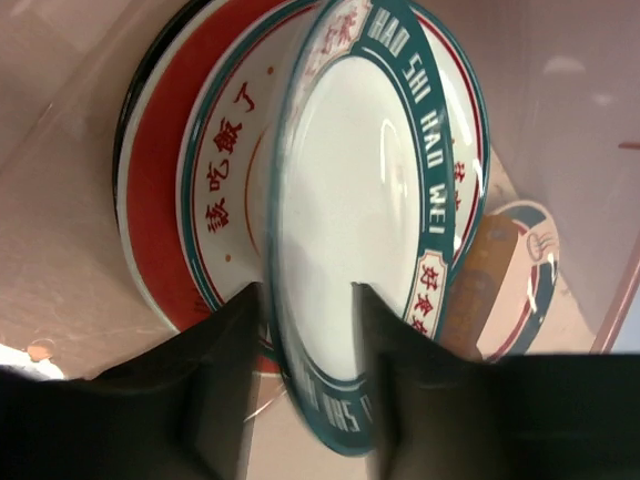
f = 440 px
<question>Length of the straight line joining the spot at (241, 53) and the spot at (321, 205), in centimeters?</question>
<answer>approx 7.0 centimeters</answer>
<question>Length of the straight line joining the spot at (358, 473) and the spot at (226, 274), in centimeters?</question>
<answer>approx 28.3 centimeters</answer>
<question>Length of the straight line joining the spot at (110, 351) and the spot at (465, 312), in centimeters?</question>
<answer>approx 21.2 centimeters</answer>
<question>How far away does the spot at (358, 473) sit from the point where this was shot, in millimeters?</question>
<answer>385 millimeters from the camera.</answer>
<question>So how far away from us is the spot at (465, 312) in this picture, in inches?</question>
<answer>11.0 inches from the camera.</answer>
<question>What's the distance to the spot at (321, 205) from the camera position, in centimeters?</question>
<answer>The depth is 16.9 centimeters.</answer>
